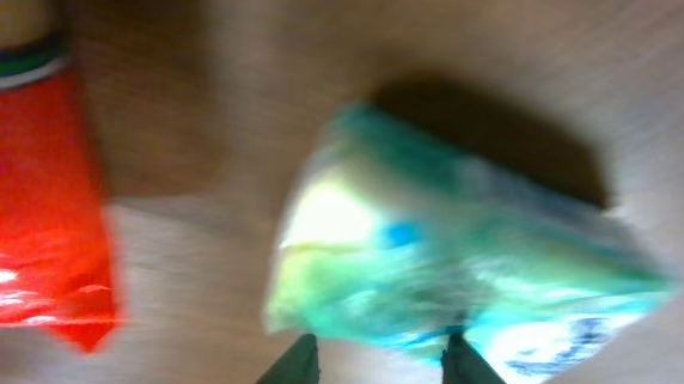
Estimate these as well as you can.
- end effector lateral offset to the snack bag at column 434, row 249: Right by 1.1 cm
